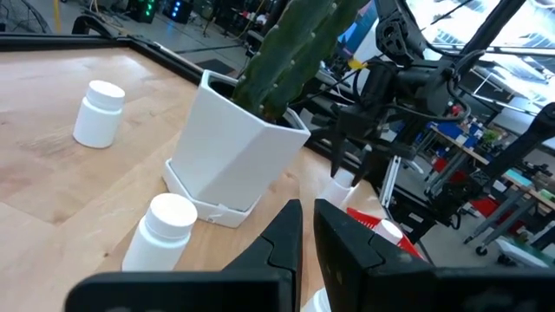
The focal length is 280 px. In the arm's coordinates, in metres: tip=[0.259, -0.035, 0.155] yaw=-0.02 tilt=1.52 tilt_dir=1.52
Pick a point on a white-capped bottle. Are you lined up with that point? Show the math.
White-capped bottle: at (162, 233)
Where the gripper would land if lowered straight down: below the picture
Error right in the picture ≈ -0.047 m
Error up in the picture ≈ 0.072 m
Picture right, in the arm's axes = (cos(yaw), sin(yaw)) = (cos(-0.02), sin(-0.02)) = (1.000, -0.020)
Picture up, in the arm's axes = (-sin(yaw), cos(yaw)) = (0.020, 1.000)
Move = error right × picture right + error up × picture up = -0.047 × (1.000, -0.020) + 0.072 × (0.020, 1.000) = (-0.046, 0.073) m
Goal = tip + move = (0.259, -0.035) + (-0.046, 0.073) = (0.213, 0.038) m
Distance to move = √((-0.046)² + 0.073²) = 0.086 m
Lined up (within 0.02 m)? 0.086 ≥ 0.02, so no
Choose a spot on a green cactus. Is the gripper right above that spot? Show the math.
Green cactus: at (299, 42)
Where the gripper would land if lowered straight down: below the picture
Error right in the picture ≈ -0.021 m
Error up in the picture ≈ 0.205 m
Picture right, in the arm's axes = (cos(yaw), sin(yaw)) = (cos(-0.02), sin(-0.02)) = (1.000, -0.020)
Picture up, in the arm's axes = (-sin(yaw), cos(yaw)) = (0.020, 1.000)
Move = error right × picture right + error up × picture up = -0.021 × (1.000, -0.020) + 0.205 × (0.020, 1.000) = (-0.017, 0.205) m
Goal = tip + move = (0.259, -0.035) + (-0.017, 0.205) = (0.242, 0.170) m
Distance to move = √((-0.017)² + 0.205²) = 0.206 m
Lined up (within 0.02 m)? 0.206 ≥ 0.02, so no
